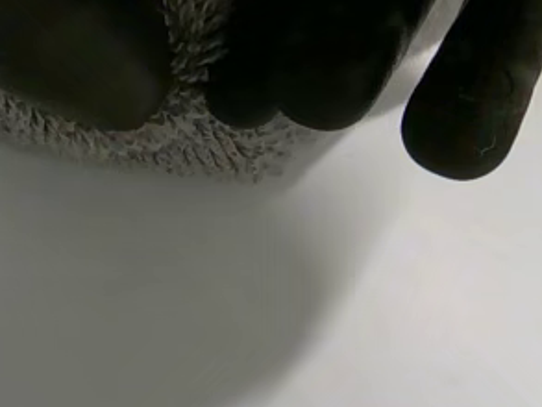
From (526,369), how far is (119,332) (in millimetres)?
112

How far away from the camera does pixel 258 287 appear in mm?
149

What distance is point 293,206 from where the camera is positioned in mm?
176

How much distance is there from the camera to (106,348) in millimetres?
118

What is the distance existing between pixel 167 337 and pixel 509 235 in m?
0.145

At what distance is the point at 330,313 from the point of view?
15.7cm

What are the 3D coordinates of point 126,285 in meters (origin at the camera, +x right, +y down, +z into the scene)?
(-0.026, 0.015, 0.129)

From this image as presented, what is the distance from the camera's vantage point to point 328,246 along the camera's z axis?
6.79 inches

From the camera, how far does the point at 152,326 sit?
127 millimetres

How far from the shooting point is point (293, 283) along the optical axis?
15.6 centimetres

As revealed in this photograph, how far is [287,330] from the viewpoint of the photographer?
0.477 feet

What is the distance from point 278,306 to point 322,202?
42 mm

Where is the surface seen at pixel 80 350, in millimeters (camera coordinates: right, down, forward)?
(-30, 23, 115)

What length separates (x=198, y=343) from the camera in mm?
130

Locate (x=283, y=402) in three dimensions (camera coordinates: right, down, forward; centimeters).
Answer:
(0.2, 3.6, 13.2)

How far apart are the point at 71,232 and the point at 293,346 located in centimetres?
4.8
